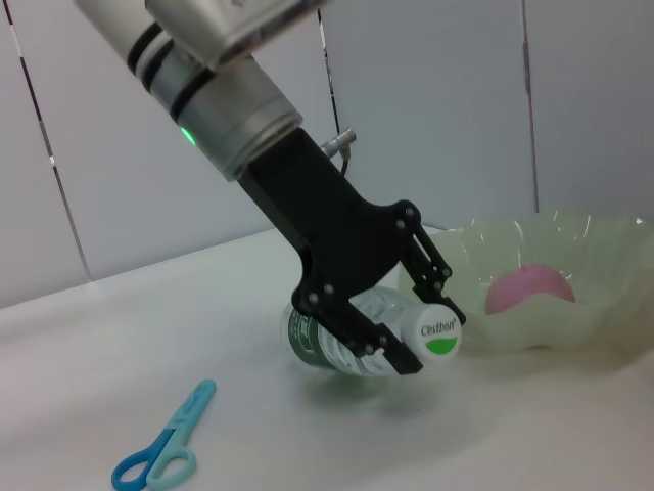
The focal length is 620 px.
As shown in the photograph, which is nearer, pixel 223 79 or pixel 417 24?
pixel 223 79

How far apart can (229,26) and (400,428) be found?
25.6 cm

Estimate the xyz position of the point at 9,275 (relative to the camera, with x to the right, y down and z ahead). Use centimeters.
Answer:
(-39.8, 3.6, 76.8)

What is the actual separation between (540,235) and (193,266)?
438 mm

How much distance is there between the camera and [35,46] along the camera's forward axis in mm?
732

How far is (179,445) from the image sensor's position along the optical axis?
401 millimetres

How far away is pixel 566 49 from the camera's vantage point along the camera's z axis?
21.34 inches

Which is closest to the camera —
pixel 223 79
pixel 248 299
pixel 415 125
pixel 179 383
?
pixel 223 79

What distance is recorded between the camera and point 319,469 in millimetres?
365

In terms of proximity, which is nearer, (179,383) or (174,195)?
(179,383)

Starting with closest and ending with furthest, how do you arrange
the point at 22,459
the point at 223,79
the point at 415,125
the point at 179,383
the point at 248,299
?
the point at 223,79, the point at 22,459, the point at 179,383, the point at 248,299, the point at 415,125

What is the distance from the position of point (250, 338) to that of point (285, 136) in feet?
0.91

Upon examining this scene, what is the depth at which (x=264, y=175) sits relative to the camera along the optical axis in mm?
320

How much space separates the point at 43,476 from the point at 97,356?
0.586 feet

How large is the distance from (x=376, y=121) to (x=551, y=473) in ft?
1.95

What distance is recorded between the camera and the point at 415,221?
352 millimetres

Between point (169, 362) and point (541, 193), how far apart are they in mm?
388

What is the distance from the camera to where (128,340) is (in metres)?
0.60

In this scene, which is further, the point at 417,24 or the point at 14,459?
the point at 417,24

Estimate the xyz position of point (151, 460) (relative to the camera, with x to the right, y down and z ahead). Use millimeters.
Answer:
(-115, 135, 393)

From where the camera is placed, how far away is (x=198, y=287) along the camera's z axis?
717 millimetres

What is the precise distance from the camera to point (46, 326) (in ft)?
2.21

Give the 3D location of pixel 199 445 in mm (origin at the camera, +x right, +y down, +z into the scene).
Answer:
(-88, 130, 409)
